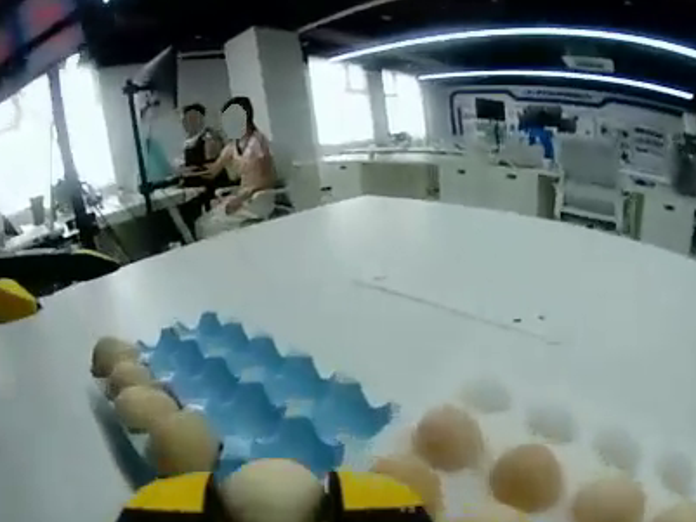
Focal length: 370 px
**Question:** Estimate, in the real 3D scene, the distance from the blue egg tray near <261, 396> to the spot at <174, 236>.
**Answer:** 85.4 inches

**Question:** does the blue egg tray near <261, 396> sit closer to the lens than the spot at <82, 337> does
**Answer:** Yes

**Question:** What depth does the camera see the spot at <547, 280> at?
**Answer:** 18.7 inches

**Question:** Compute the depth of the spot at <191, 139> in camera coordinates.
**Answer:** 101.0 inches

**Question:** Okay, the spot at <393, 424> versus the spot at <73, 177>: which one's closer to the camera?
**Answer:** The spot at <393, 424>

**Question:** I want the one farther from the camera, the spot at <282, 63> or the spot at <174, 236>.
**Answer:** The spot at <282, 63>

